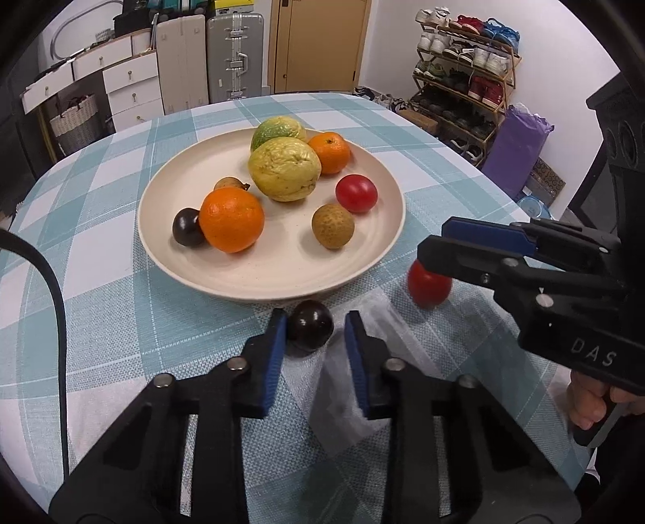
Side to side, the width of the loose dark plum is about 0.022 metres.
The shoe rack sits 1.072 metres from the camera.
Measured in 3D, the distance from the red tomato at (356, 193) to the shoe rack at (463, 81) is 1.642 metres.
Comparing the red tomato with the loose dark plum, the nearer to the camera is the loose dark plum.
